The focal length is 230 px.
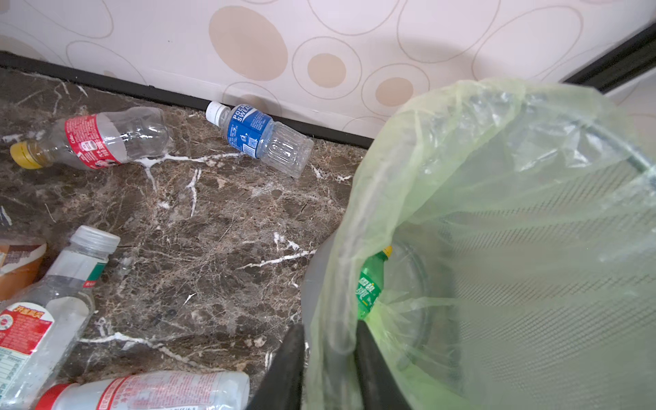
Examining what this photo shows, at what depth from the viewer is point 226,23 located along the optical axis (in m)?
0.29

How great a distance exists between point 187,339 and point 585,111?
0.42 meters

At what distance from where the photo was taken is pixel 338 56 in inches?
12.44

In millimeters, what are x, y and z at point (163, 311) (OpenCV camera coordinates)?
(-214, 132, 298)

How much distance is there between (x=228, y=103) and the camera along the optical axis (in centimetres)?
40.9

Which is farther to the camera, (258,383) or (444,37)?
(258,383)

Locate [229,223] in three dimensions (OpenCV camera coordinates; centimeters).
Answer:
(-14.7, 3.0, 34.4)

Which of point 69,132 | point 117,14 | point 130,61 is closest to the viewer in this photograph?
point 69,132

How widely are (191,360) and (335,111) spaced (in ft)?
1.35

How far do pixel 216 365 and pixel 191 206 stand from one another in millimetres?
204

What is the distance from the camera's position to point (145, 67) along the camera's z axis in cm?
36.0

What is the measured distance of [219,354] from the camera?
301 millimetres

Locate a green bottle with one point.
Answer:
[371,284]

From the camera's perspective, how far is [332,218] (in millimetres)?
386

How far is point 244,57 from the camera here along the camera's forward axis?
33.3 centimetres

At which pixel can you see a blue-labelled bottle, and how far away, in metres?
(259,138), 0.327 metres

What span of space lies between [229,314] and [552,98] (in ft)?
1.23

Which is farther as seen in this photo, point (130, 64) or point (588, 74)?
point (130, 64)

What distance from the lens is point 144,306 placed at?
29.4 centimetres
